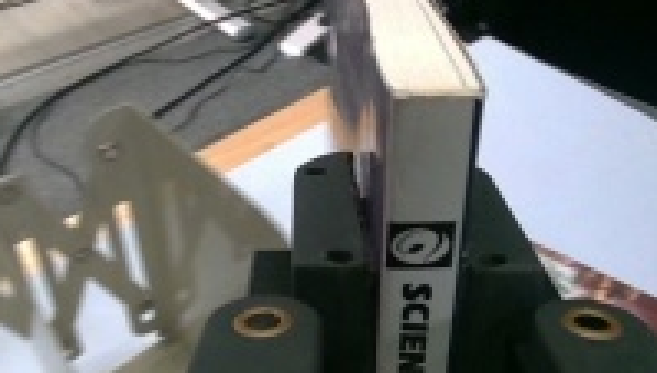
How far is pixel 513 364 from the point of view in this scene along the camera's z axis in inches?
3.20

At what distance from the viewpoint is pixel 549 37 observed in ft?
5.362

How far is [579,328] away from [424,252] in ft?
0.059

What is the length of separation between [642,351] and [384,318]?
0.026 meters

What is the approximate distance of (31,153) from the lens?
1595 mm

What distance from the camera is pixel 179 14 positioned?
2083mm

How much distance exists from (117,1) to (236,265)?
6.564 ft

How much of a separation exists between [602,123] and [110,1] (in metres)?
1.815

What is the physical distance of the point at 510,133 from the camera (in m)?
0.606

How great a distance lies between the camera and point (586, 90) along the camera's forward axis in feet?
2.159

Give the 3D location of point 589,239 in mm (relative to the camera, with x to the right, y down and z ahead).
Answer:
(189, 39, 512)

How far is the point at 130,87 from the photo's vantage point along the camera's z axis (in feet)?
5.912

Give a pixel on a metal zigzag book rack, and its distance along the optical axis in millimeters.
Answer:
(37, 255), 344 millimeters

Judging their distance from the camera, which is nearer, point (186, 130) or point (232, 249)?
point (232, 249)

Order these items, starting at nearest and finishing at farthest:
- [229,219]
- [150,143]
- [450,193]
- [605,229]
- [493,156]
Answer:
[450,193] < [229,219] < [150,143] < [605,229] < [493,156]

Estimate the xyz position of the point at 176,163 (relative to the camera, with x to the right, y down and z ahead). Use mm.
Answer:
(-65, -10, 310)

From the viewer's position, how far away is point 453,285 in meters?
0.076

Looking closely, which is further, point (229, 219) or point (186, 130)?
point (186, 130)
